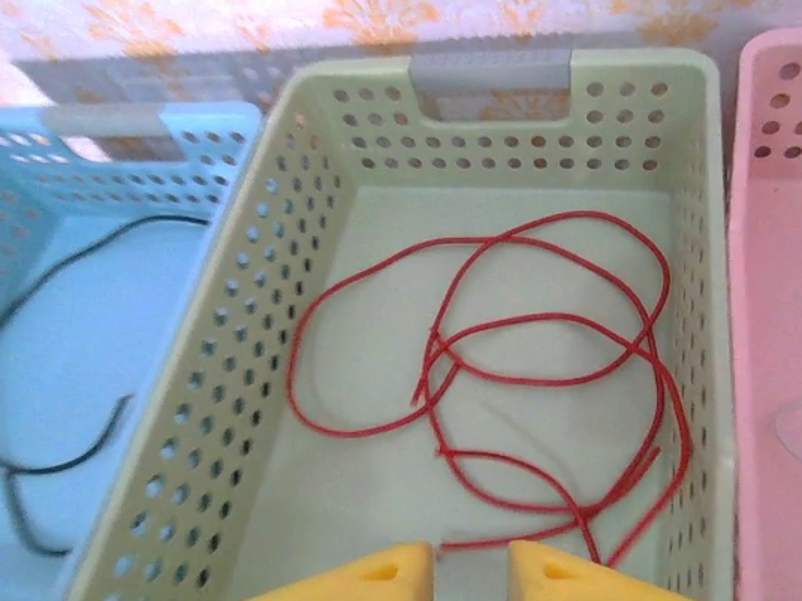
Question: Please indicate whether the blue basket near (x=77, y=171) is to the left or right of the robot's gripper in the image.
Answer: left

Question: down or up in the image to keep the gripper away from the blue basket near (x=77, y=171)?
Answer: down

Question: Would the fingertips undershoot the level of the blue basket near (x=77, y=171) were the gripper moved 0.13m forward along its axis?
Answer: Yes

